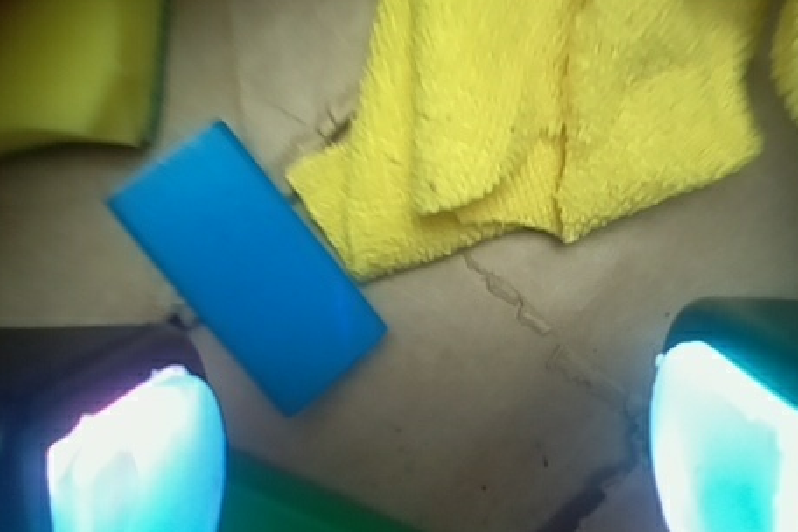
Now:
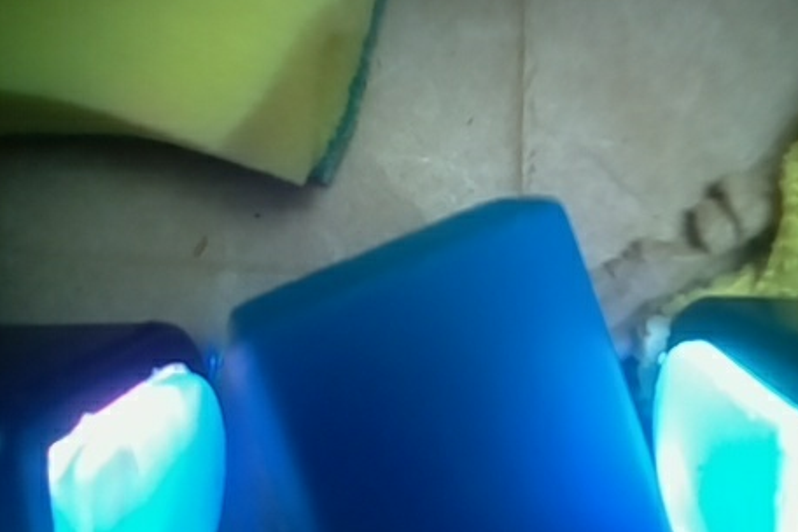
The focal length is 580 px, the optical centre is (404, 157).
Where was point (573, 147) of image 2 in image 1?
[262, 103]
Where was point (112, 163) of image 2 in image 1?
[51, 158]
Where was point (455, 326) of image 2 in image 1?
[180, 175]
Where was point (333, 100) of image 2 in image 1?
[138, 105]
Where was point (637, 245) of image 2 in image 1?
[296, 141]
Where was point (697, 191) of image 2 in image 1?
[320, 109]
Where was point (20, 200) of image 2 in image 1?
[9, 186]
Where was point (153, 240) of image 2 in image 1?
[77, 189]
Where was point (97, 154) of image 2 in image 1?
[42, 156]
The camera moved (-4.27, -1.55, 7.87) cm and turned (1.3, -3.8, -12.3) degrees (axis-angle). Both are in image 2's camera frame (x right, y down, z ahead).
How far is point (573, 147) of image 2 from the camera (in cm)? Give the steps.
Match in image 1: (262, 103)
Lens distortion: small
Corrected for the turn = (262, 103) rotated by (-1.3, 3.8, 12.3) degrees = (315, 92)
Parallax in x = 315 - 573 = -258 px
Pixels from centre = 315 - 404 = -89 px
Depth = (focal length * move right - pixels from centre * move ahead) / parallax = (580 * (-4.27) - (-89) * 7.87) / (-258) = (-2476.6 - (-700.43)) / (-258) = -1776.17 / (-258) = 6.9 cm
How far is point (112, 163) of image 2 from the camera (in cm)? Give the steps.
Match in image 1: (51, 158)
Lens distortion: too large to triangulate
Depth by eye ~ 7.2 cm
